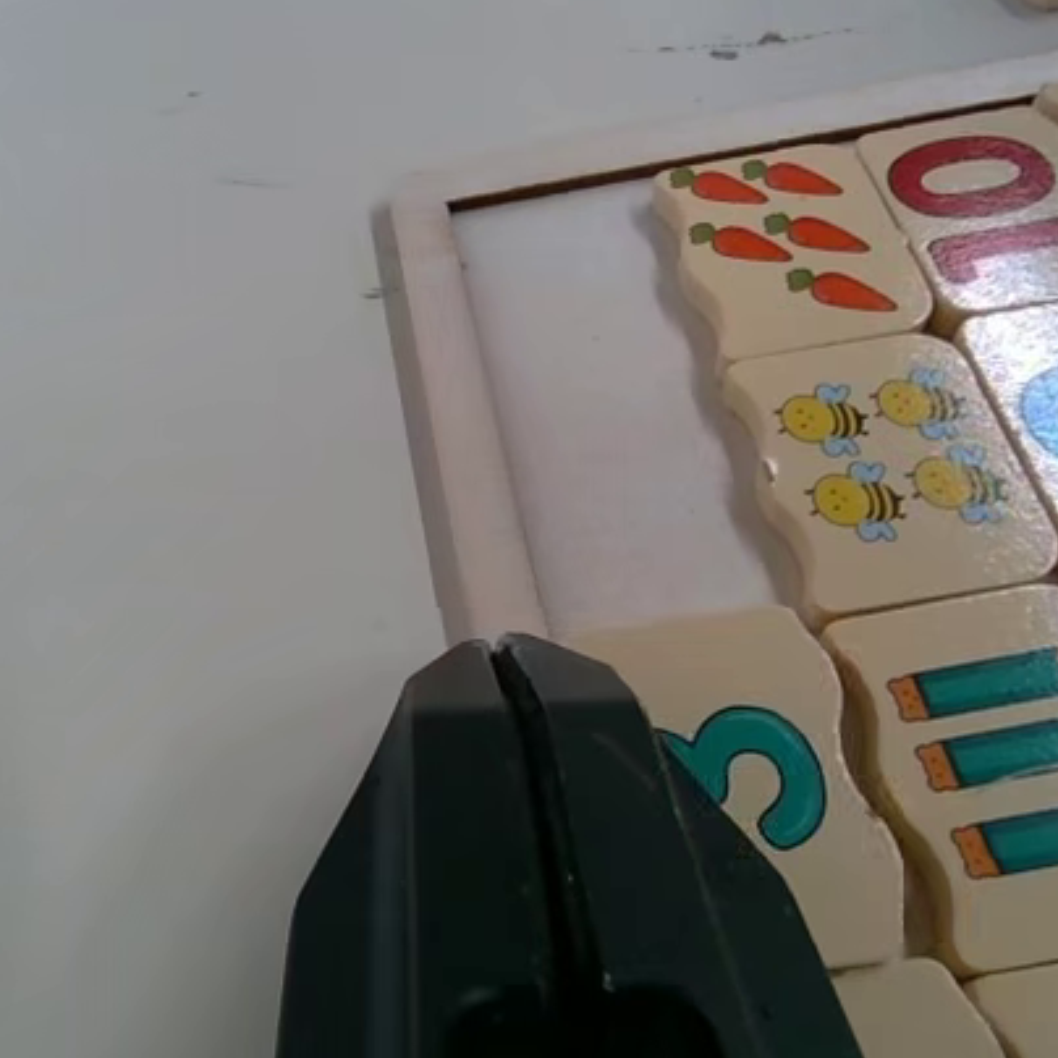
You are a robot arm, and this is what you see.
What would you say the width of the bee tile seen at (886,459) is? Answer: 3.0 cm wide.
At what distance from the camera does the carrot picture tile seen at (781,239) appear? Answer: The depth is 13.8 cm.
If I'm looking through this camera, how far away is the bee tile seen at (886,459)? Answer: Depth: 11.8 cm.
